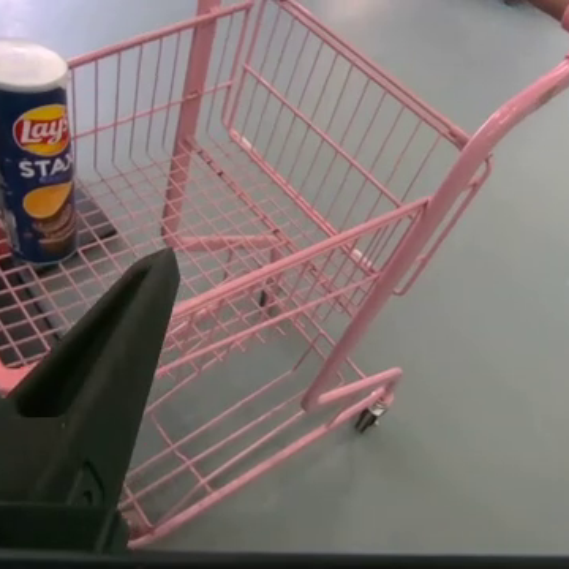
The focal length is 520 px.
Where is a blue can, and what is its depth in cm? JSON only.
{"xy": [19, 150], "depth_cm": 42.6}
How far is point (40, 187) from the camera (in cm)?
46.0
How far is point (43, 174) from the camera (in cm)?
45.2
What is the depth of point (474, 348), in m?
1.28
